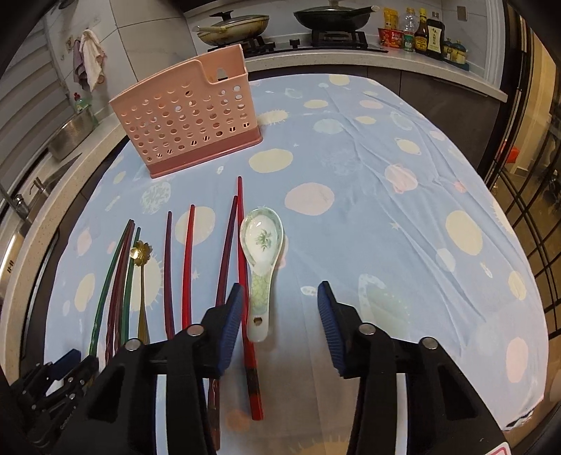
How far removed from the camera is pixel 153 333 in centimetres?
15.3

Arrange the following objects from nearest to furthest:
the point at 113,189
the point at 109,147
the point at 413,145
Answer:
the point at 413,145
the point at 113,189
the point at 109,147

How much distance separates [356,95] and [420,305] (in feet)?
1.376

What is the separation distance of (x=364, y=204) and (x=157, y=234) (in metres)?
0.223

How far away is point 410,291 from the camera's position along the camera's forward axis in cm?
14.5

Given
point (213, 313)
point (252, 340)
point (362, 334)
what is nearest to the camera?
point (362, 334)

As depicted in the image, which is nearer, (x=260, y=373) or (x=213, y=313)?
(x=213, y=313)

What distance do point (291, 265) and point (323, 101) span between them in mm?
343

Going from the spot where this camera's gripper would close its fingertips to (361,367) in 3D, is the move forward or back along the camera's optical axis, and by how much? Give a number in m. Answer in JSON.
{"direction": "back", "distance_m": 0.071}

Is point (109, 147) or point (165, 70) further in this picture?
point (109, 147)

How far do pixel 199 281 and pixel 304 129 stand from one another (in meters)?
0.253

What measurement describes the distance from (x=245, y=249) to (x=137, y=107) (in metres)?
0.231

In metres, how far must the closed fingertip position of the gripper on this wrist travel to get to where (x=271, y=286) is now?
0.039

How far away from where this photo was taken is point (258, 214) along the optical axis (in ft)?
0.678

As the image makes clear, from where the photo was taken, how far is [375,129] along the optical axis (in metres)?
0.279

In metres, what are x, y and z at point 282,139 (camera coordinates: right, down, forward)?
(0.001, -0.135, 0.285)

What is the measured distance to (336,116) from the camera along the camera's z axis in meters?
0.312

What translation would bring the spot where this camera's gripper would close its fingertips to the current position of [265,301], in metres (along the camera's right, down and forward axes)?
(-0.012, 0.007, 0.009)

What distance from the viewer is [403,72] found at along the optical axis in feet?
1.555

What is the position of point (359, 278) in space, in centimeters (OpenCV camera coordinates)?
(6.1, 3.3, 15.9)

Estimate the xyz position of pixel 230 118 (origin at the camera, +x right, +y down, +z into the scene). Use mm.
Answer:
(-69, -155, 254)

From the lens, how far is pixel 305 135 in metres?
0.285

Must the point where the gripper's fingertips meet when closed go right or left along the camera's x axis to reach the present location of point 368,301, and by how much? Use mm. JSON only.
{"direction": "right", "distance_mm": 63}

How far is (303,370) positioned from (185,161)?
0.294 meters

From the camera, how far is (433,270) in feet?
0.492

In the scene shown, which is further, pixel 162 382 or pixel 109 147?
pixel 109 147

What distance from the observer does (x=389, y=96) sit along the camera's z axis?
367mm
